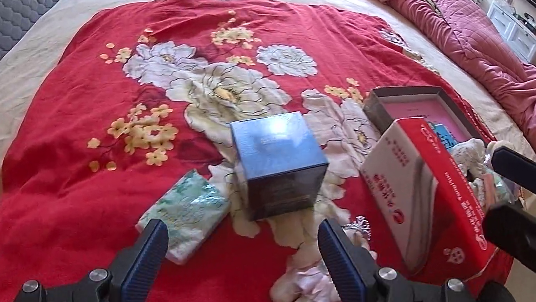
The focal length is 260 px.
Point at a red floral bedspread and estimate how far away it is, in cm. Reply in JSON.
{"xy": [137, 105], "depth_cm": 32.2}
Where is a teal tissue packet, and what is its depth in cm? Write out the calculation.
Location: (193, 206)
Endpoints: (163, 195), (206, 237)
Size in the image = √((206 − 163)² + (237 − 195)²) = 60 px
Physical size ≈ 5.3 cm
Distance from the camera = focal length × physical size ÷ size in the image = 260 × 5.3 ÷ 60 = 23.0 cm
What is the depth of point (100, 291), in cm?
6.4
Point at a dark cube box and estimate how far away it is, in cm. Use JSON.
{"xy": [280, 165], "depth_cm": 21.3}
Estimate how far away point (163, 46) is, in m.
0.430
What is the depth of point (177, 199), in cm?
21.9
